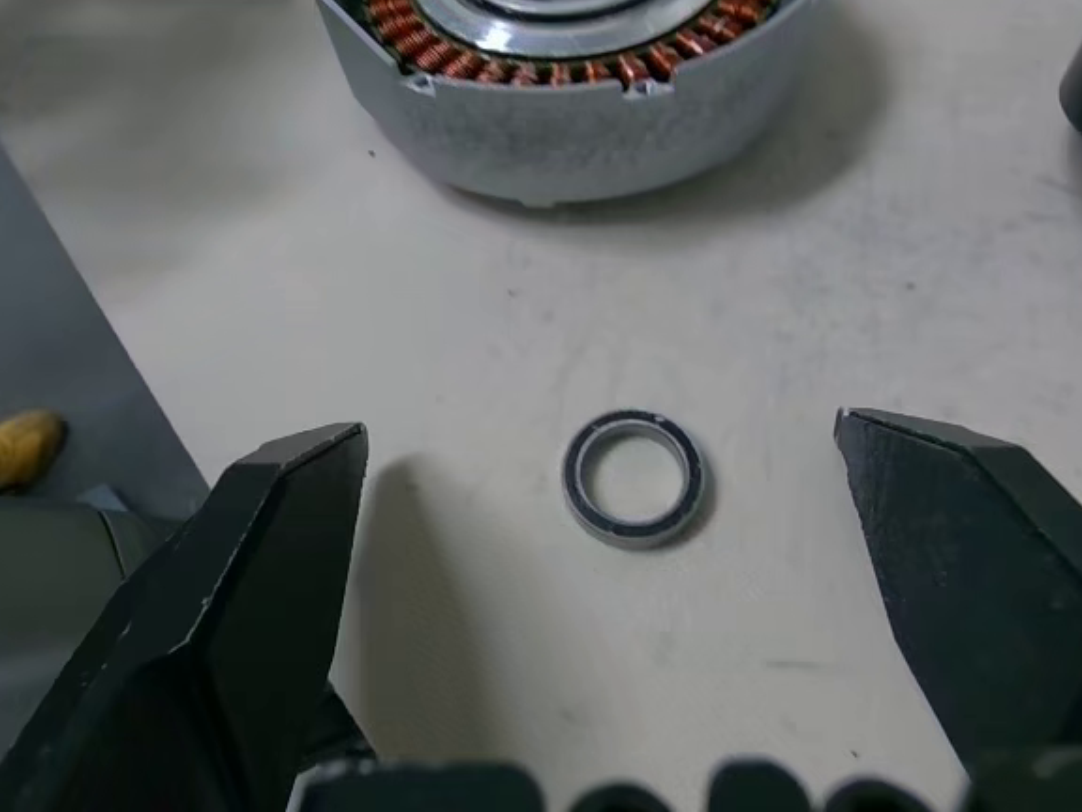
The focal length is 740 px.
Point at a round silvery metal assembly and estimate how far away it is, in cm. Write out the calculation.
Pixel: (628, 534)
Edges: (562, 479), (705, 479)
Apparent size = 705 - 562 = 143 px
Physical size ≈ 2.1 cm
Distance from the camera = focal length * physical size / apparent size = 740 * 2.1 / 143 = 10.9 cm
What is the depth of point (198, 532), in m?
0.067
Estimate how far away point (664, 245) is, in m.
0.131
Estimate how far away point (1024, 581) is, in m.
0.066
